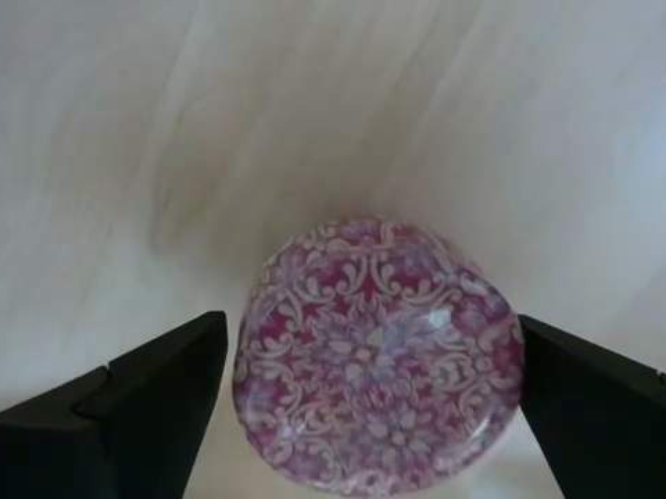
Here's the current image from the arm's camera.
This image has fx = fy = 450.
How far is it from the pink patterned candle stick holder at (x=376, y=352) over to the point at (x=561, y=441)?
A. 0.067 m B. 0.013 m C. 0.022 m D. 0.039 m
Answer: D.
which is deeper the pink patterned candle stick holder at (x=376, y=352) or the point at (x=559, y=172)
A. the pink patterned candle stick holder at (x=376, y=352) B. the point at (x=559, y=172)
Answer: B.
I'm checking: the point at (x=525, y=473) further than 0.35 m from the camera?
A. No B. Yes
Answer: A.
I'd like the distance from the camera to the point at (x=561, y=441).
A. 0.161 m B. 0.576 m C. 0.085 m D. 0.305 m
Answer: C.
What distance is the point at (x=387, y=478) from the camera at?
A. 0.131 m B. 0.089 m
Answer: B.
